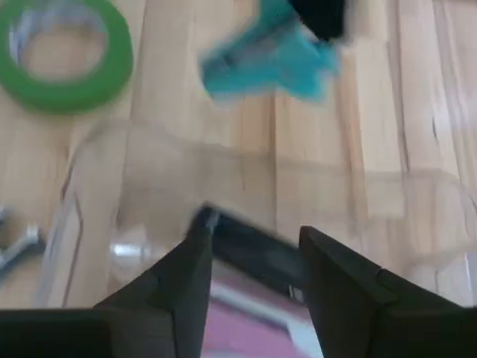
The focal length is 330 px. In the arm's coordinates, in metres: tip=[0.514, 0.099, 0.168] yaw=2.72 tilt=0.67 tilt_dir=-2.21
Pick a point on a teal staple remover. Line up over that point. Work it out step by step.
Teal staple remover: pixel (281, 56)
Spot straight below the gripper: (204, 265)
Offset right in the picture: about 0.008 m
Offset up in the picture: about 0.065 m
Picture right, in the arm's axes = (cos(yaw), sin(yaw)) = (cos(2.72), sin(2.72)) = (-0.912, 0.409)
Picture up, in the arm's axes = (-sin(yaw), cos(yaw)) = (-0.409, -0.912)
Move = offset right * picture right + offset up * picture up = 0.008 * (-0.912, 0.409) + 0.065 * (-0.409, -0.912) = (-0.034, -0.056) m
New position = tip + move = (0.514, 0.099) + (-0.034, -0.056) = (0.480, 0.043) m
Length of the move = sqrt((-0.034)^2 + (-0.056)^2) = 0.066 m
Lined up before the move (within 0.02 m)? 0.066 >= 0.02, so no
